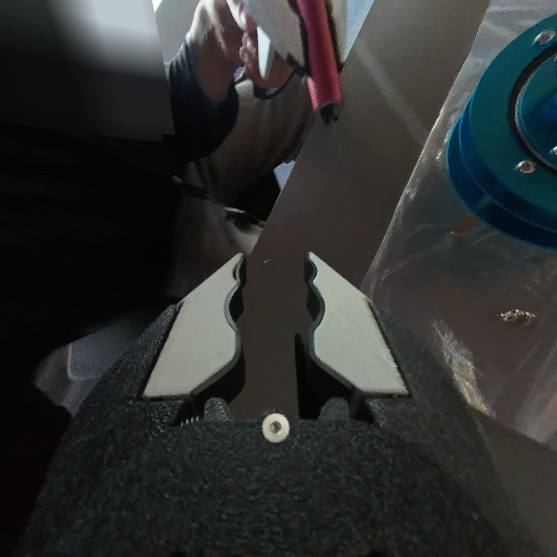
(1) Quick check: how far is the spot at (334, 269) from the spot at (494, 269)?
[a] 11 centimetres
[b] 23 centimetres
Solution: [a]
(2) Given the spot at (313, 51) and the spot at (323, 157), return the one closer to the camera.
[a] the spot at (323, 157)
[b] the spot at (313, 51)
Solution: [b]
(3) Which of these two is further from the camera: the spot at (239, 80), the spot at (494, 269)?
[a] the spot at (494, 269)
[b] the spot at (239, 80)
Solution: [b]
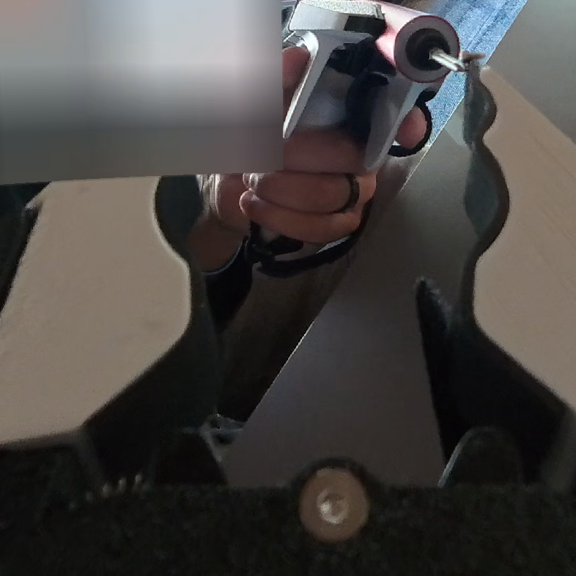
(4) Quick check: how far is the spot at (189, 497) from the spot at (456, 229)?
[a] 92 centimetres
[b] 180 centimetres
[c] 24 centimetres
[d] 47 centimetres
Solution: [c]
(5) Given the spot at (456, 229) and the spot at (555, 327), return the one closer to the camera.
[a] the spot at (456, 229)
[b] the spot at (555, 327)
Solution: [b]
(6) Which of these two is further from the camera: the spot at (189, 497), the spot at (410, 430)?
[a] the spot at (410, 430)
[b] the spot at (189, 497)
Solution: [a]
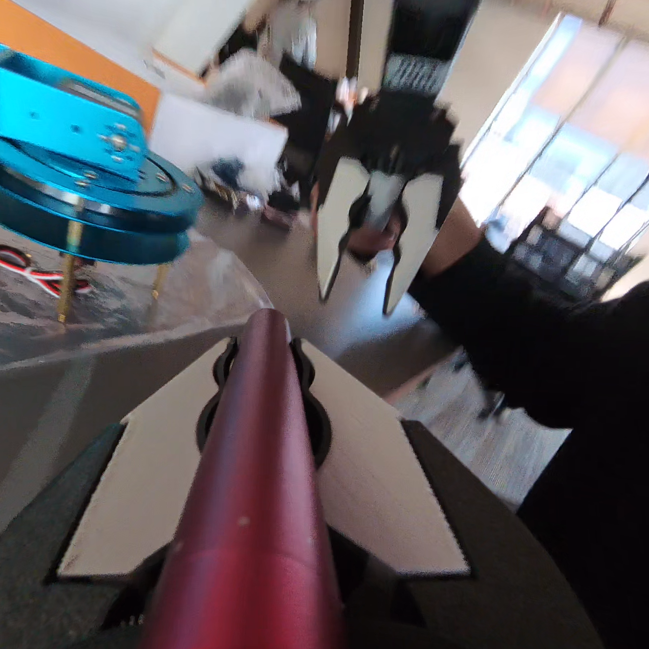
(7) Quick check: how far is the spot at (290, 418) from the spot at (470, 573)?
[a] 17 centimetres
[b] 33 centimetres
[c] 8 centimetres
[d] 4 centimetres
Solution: [d]
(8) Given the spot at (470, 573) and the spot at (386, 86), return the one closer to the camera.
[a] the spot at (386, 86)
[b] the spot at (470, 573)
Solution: [b]
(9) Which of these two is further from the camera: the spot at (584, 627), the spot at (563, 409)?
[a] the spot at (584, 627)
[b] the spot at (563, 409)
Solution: [b]
